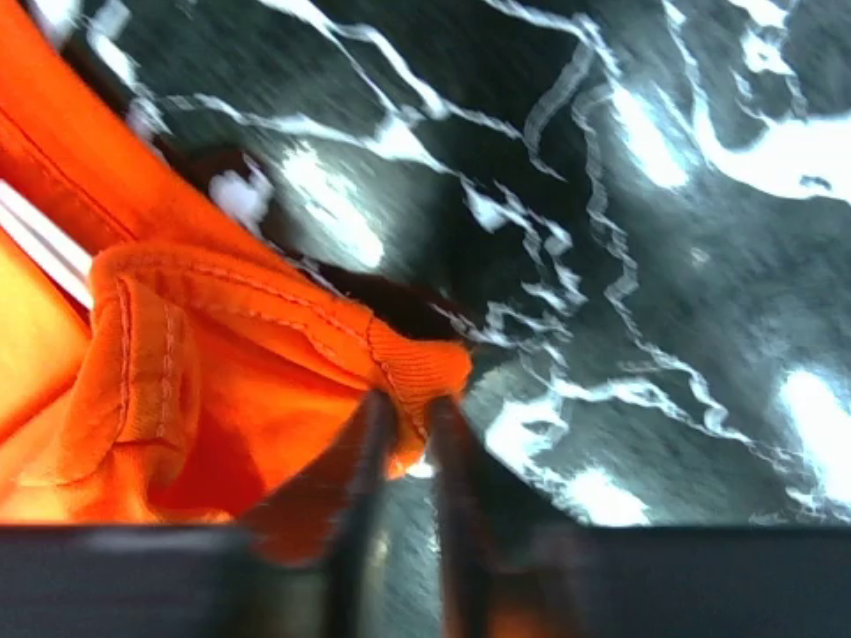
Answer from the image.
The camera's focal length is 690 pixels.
<question>How far left or right should I steer the arm to line up with the orange cloth at pixel (x=219, y=368) in cm?</question>
<answer>It comes to 4 centimeters to the left.</answer>
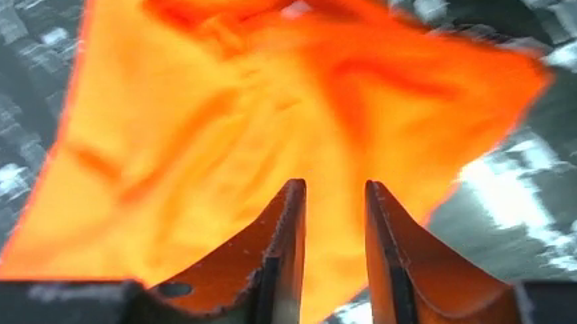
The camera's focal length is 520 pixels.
<question>How far left or right should I steer the arm to line up with the orange cloth at pixel (x=211, y=95) in cm?</question>
<answer>It comes to 6 centimeters to the left.</answer>
